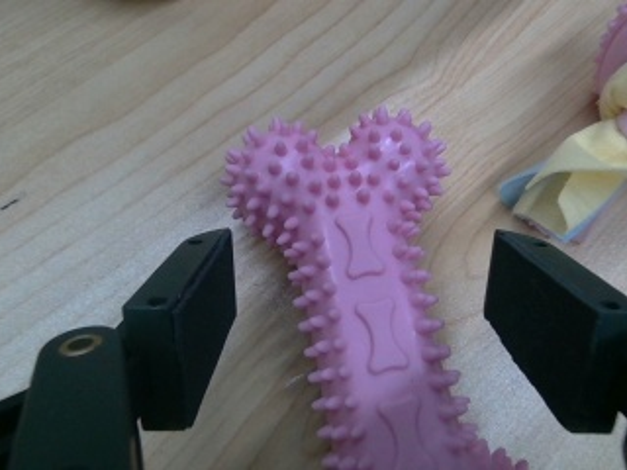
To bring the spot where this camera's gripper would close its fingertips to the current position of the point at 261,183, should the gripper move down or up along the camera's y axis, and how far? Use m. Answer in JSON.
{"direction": "up", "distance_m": 0.018}

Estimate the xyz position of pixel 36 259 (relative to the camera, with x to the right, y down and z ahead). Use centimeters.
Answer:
(-7.8, 0.7, 12.1)

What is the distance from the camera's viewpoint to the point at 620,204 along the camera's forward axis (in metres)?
0.134

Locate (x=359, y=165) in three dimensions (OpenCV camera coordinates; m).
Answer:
(0.011, -0.016, 0.098)

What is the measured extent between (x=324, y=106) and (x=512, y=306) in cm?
8.8

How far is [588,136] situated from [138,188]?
12.8cm

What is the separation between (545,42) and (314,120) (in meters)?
0.093

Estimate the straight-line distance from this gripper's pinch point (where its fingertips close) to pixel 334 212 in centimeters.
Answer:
2.1

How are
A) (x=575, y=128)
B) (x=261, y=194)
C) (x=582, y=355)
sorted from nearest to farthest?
(x=582, y=355), (x=261, y=194), (x=575, y=128)

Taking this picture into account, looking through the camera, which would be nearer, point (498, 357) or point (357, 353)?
point (357, 353)

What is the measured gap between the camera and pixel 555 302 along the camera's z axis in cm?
7.3

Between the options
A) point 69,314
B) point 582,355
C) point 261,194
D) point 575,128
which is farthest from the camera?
point 575,128

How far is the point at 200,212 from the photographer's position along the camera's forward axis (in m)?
0.128

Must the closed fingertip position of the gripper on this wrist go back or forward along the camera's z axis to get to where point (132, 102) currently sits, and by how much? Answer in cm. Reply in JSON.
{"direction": "forward", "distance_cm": 2.5}

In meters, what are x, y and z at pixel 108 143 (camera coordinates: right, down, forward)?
(-0.064, -0.028, 0.134)

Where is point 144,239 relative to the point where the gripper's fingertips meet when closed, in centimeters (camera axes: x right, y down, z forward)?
(-6.1, -0.6, 1.1)

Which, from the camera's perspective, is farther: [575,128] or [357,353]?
[575,128]

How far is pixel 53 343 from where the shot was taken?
0.065m

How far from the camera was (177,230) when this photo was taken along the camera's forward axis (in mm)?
126

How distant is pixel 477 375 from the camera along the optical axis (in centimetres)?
11.5

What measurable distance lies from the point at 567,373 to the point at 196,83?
132mm

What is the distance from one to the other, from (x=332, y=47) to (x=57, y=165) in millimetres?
97

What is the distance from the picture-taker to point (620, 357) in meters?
0.065

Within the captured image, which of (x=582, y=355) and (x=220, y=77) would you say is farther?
(x=220, y=77)

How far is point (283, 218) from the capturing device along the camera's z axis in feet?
0.287

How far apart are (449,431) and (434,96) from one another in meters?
0.111

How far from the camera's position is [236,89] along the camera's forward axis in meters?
0.142
